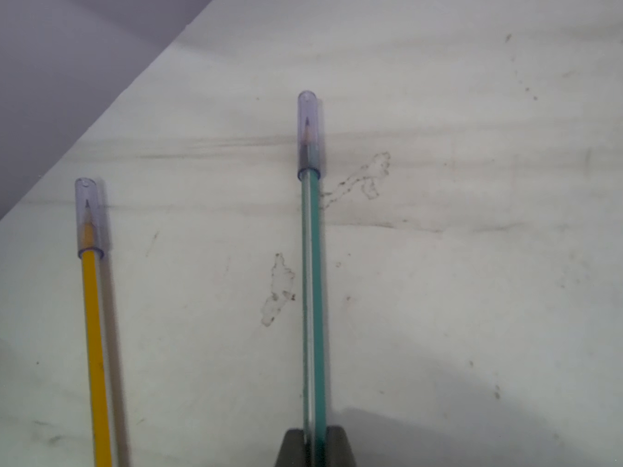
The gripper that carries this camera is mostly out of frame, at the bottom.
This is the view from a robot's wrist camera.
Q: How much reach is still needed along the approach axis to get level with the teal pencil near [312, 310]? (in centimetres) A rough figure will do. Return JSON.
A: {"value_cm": 3}
